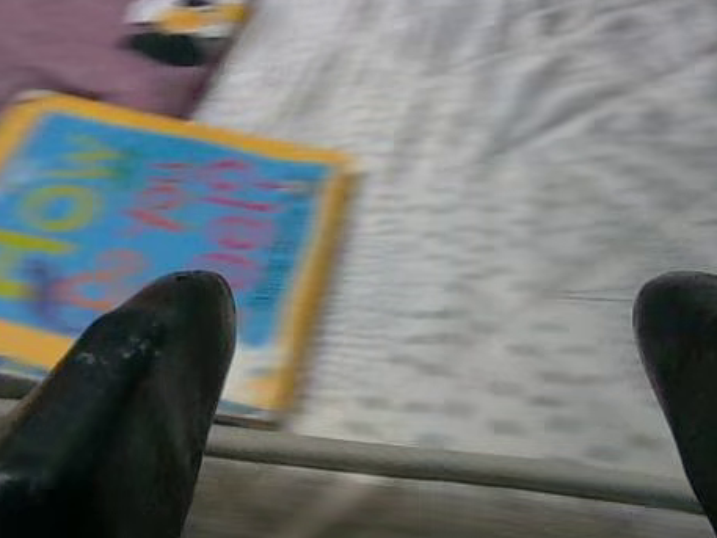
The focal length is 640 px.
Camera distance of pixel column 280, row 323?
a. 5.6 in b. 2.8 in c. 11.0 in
c
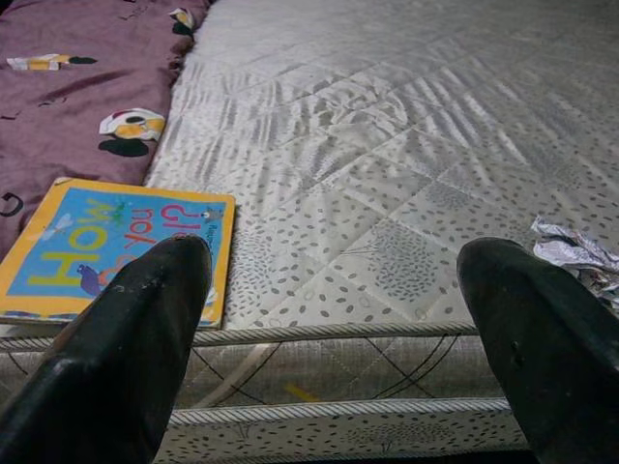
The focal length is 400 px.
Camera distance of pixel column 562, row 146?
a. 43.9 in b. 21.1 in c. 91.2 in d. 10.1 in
b
